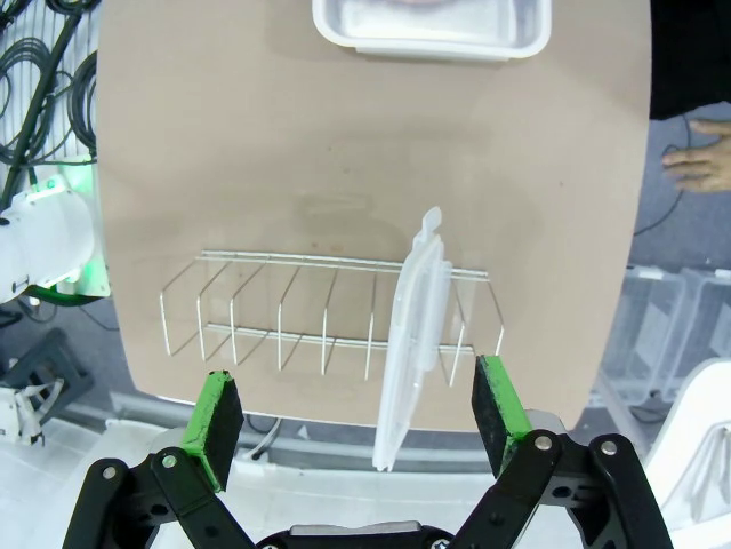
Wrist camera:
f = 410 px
[request] Give the depth of the surface at <452, 236> relative to the camera. Tell me briefly.
[reply] The camera is 395mm from the surface at <452, 236>.
[request] how far away is the surface at <683, 445> from the camera in this shot
Tell me briefly.
[reply] Maybe 486mm.
[request] Less than 1000mm from the camera: is that where the surface at <313, 296> is? Answer yes or no.
[reply] Yes.
[request] Can you tell how far the surface at <319, 220> is from the camera? Tell me briefly.
[reply] It's about 406mm away.
[request] Depth-wise, which is further back, the surface at <354, 55> or the surface at <452, 509>? Tell me briefly.
[reply] The surface at <452, 509>, I'd say.
[request] depth from camera for the surface at <122, 477>
Tell me briefly.
[reply] 82mm.
